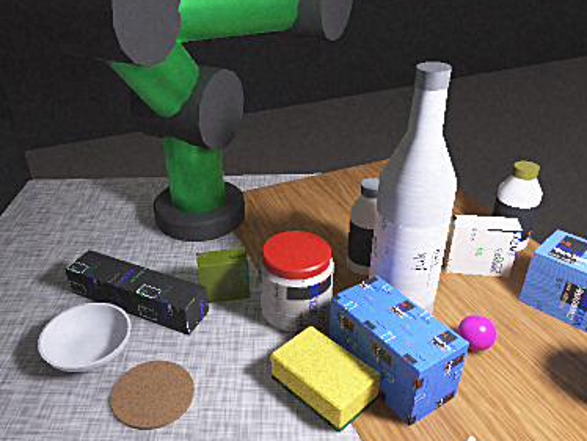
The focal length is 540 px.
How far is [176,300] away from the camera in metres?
0.622

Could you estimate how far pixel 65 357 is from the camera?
59.3 cm

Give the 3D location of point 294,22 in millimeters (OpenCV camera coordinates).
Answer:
(-1, -271, 745)

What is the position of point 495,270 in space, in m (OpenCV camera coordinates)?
(0.259, 0.066, 0.725)

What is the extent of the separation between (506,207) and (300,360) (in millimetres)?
375

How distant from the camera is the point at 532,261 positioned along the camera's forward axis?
65.5 cm

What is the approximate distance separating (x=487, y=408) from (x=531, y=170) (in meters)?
0.326

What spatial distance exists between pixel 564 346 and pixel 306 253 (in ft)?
0.994

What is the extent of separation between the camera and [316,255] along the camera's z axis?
60.9 centimetres

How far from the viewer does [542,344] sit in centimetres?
62.8

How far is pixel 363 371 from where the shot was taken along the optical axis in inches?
21.30

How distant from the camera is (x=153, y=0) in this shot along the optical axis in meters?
0.556

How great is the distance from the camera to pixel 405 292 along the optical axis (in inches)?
23.61

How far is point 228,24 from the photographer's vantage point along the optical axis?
2.166 feet

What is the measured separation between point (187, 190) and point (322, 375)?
1.193 ft

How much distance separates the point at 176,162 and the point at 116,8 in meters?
0.271

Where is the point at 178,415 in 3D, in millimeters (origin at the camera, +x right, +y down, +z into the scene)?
(-118, 198, 532)
